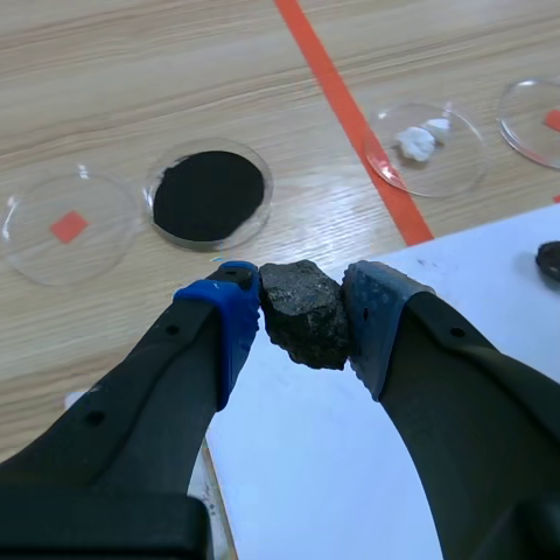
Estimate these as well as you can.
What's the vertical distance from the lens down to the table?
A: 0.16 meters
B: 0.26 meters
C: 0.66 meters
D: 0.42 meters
B
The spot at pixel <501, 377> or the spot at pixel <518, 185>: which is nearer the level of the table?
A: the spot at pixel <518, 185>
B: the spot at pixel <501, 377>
A
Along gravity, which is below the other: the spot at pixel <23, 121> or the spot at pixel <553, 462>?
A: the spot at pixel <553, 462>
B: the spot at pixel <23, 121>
B
